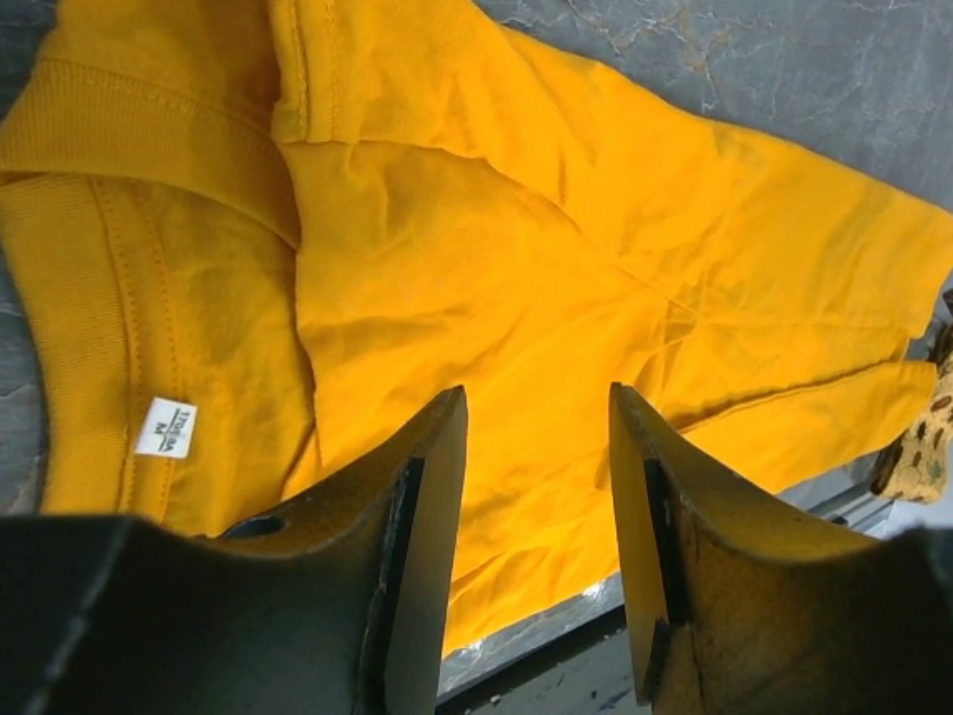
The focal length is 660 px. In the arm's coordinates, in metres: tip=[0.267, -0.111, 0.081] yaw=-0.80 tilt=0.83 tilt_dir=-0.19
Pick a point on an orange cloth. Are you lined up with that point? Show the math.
Orange cloth: pixel (309, 199)
Going straight down, the gripper lands at: (396, 315)
Gap right in the picture ≈ -0.027 m
Gap up in the picture ≈ 0.043 m
Picture right, in the arm's axes = (cos(yaw), sin(yaw)) = (cos(-0.80), sin(-0.80)) = (0.697, -0.717)
Picture up, in the arm's axes = (-sin(yaw), cos(yaw)) = (0.717, 0.697)
Move = gap right * picture right + gap up * picture up = -0.027 * (0.697, -0.717) + 0.043 * (0.717, 0.697) = (0.012, 0.049) m
New position = tip + move = (0.267, -0.111) + (0.012, 0.049) = (0.279, -0.062) m
Distance to move = sqrt(0.012^2 + 0.049^2) = 0.050 m
Lined up (within 0.02 m)? 0.050 >= 0.02, so no
